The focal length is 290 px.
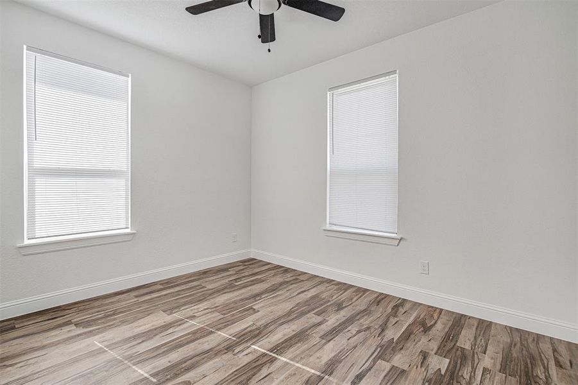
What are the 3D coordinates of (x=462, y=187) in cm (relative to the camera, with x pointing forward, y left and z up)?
(256, -155, 5)

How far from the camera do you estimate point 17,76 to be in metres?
2.41

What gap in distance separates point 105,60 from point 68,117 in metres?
0.70

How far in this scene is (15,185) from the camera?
2.41m

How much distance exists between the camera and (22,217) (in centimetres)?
245

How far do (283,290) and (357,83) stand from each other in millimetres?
2450

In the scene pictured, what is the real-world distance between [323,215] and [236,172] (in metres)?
1.48

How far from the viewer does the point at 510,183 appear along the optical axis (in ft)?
7.64

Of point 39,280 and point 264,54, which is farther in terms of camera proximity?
point 264,54

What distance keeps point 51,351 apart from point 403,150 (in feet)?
10.8

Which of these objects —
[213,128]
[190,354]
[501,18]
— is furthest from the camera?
[213,128]

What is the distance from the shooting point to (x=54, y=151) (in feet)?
8.59

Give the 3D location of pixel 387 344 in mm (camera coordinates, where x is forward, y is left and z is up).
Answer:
(2066, -714, -1096)

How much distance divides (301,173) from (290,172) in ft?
0.60

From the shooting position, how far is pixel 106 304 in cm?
270

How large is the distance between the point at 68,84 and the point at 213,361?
278 cm

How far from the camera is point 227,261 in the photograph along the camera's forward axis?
410 cm

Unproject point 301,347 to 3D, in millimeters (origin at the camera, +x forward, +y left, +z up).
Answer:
(2020, -86, -1094)

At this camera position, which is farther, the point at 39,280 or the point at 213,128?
the point at 213,128

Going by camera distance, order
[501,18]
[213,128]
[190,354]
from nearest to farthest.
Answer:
[190,354], [501,18], [213,128]

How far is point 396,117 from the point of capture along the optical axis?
296 centimetres

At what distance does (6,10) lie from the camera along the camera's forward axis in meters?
2.35

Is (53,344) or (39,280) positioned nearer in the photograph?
(53,344)
